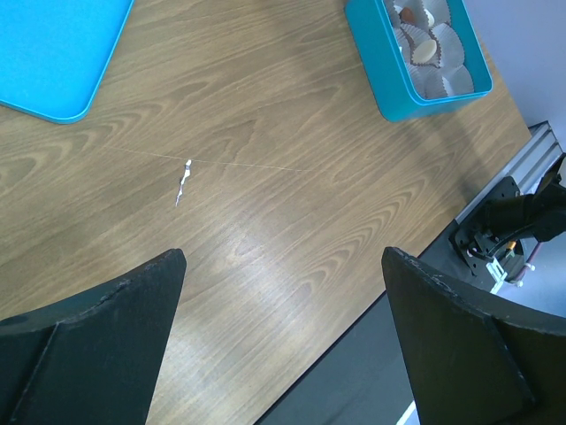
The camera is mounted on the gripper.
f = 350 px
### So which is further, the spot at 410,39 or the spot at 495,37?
spot at 495,37

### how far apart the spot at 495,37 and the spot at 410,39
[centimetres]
29.3

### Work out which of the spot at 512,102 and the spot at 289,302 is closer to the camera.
spot at 289,302

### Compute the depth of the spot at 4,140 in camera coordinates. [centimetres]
27.0

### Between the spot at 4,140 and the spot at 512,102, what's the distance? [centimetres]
75.2

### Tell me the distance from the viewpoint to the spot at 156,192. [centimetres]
31.5

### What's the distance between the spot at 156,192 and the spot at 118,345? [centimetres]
24.1

